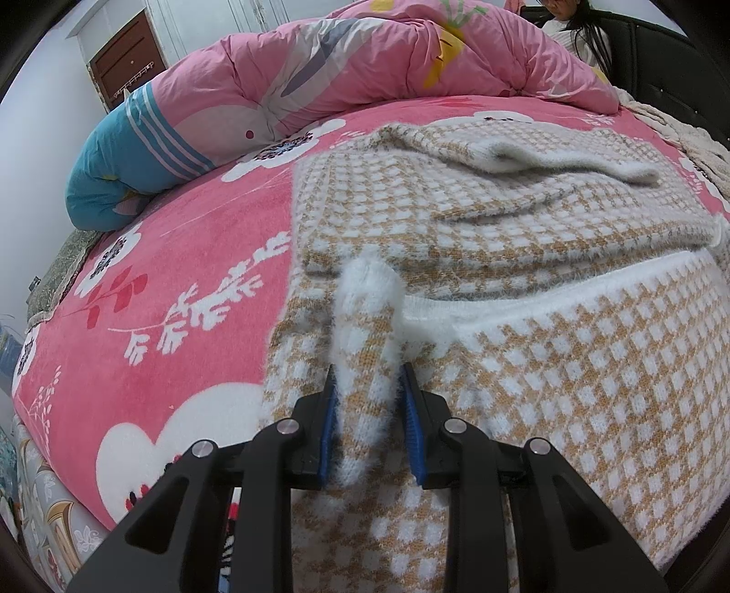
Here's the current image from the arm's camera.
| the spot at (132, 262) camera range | 307 mm |
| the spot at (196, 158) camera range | 458 mm |
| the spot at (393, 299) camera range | 110 mm |
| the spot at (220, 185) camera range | 398 mm |
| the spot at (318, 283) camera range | 138 mm |
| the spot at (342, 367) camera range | 101 mm |
